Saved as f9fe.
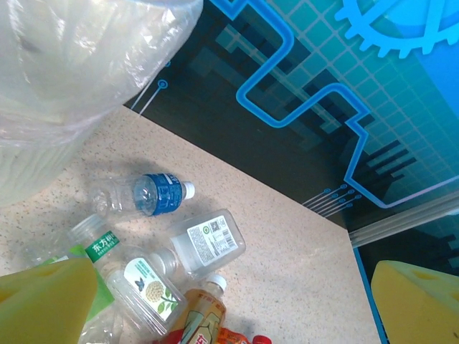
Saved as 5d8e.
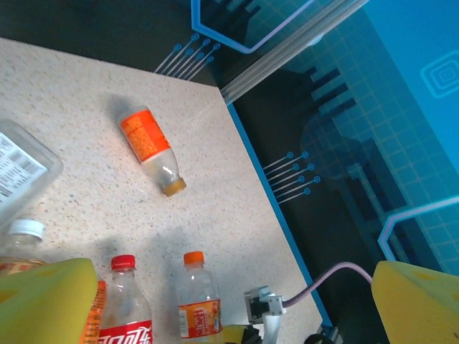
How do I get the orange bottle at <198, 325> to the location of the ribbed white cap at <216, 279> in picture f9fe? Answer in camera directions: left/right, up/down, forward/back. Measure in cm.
1.8 centimetres right, 2.7 centimetres up and 7.6 centimetres forward

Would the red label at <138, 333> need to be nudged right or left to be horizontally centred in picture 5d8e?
Right

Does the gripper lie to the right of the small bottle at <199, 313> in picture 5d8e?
Yes

